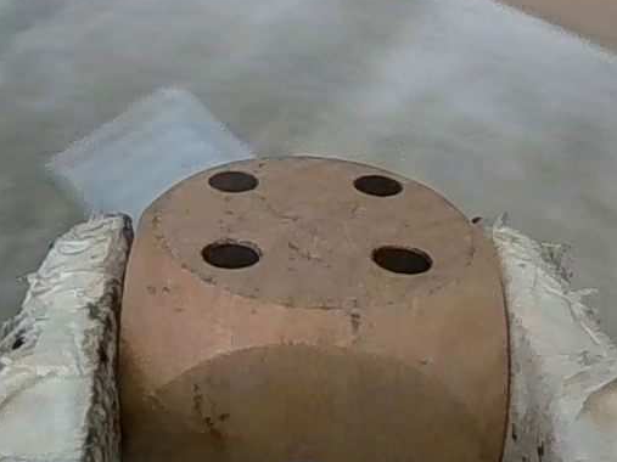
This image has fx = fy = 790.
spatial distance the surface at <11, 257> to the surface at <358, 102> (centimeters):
43.3
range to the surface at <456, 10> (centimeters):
101.1
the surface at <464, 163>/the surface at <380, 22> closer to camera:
surface at <464, 163>
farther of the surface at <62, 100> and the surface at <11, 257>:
surface at <62, 100>
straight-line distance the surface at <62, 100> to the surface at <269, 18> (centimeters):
28.5
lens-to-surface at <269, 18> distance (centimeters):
103.4
